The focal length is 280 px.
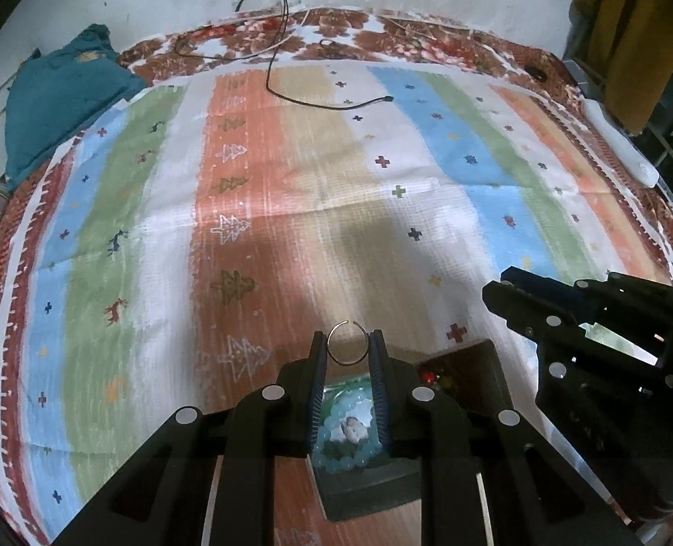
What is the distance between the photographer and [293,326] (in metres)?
0.236

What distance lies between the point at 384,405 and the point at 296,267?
0.660 ft

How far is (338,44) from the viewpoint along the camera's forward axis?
54.2 centimetres

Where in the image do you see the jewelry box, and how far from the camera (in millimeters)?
(476, 369), 188 millimeters

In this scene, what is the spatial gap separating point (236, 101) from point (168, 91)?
19.1 centimetres

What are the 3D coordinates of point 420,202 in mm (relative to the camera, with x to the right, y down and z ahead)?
(97, -82, 312)

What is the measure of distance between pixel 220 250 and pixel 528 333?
0.260 m

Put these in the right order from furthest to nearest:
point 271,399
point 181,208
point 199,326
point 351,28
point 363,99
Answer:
point 351,28 > point 363,99 > point 181,208 > point 199,326 > point 271,399

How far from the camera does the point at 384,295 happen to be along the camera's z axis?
26.0cm

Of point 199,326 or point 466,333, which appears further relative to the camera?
point 466,333

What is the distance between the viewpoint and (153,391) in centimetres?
19.1

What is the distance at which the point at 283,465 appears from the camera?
0.584ft

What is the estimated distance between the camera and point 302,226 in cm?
28.7

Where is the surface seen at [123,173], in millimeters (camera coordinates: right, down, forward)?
(-313, -144, 308)

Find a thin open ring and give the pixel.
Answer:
(347, 343)

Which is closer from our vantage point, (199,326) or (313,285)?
(199,326)

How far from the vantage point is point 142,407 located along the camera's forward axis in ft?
0.600

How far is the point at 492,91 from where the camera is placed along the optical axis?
53.0 centimetres

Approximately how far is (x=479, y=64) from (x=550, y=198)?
56.7 centimetres
